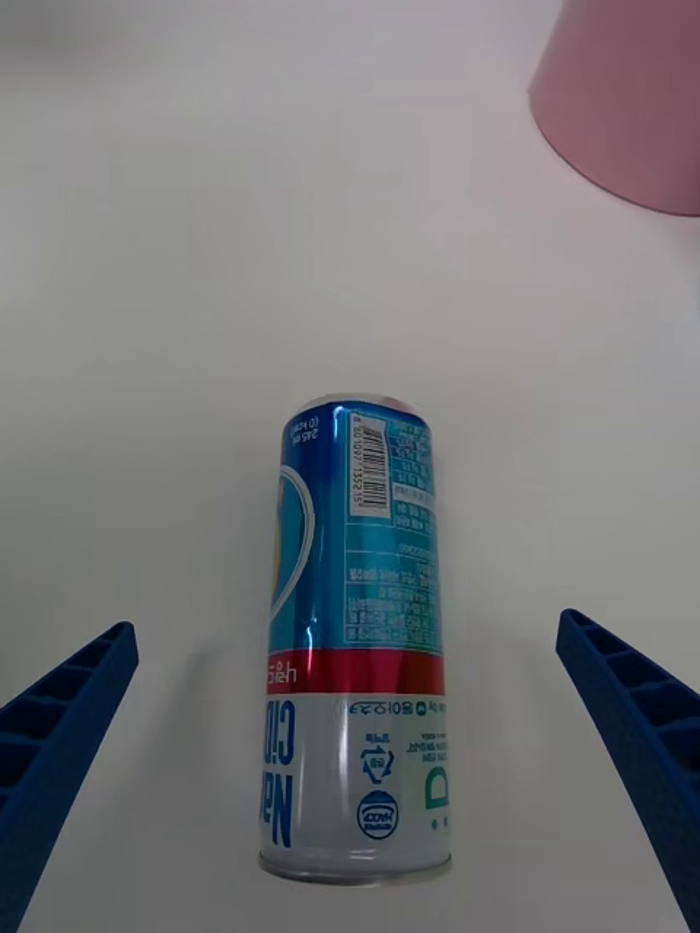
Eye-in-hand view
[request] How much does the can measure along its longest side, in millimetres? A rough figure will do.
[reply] It measures roughly 127mm.
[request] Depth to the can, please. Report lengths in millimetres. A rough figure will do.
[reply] Roughly 152mm.
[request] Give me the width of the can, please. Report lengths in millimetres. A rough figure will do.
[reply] Something like 50mm.
